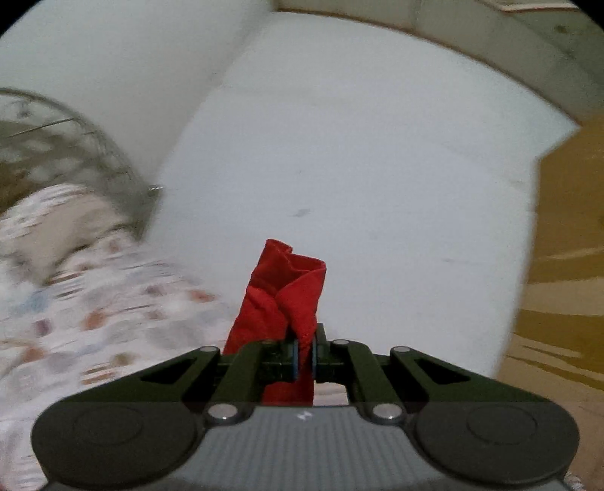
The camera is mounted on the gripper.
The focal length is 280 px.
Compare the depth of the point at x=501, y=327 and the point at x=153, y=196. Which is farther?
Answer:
the point at x=153, y=196
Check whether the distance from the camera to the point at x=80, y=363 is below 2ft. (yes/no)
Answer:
yes
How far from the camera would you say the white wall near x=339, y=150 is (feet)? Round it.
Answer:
5ft
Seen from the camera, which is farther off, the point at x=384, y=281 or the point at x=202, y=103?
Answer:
the point at x=202, y=103
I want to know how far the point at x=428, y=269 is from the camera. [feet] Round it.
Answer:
5ft
